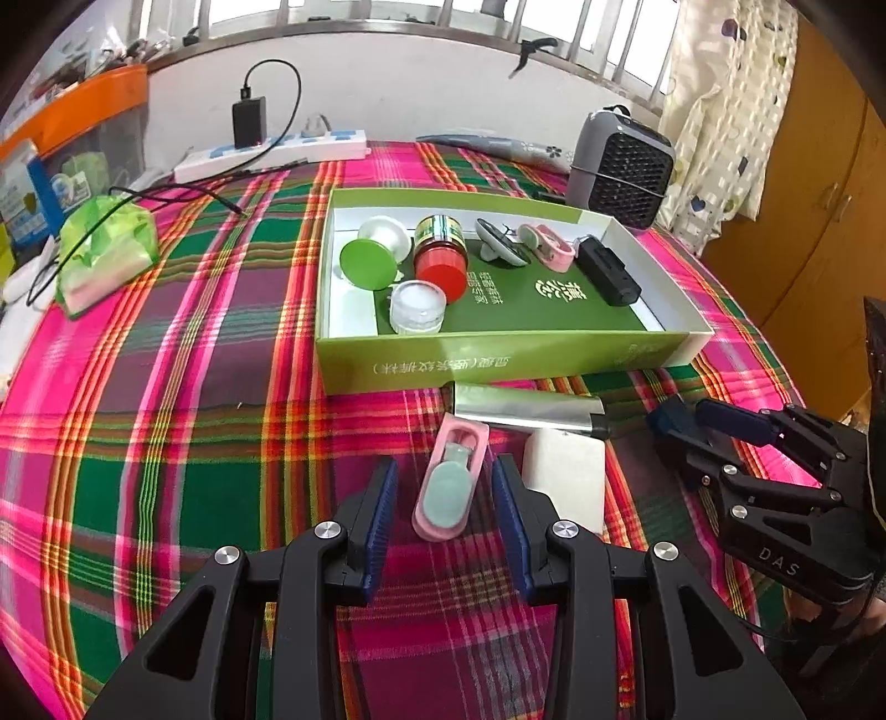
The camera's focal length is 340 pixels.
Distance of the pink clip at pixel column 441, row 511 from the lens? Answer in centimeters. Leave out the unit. 10
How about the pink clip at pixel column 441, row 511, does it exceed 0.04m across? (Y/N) N
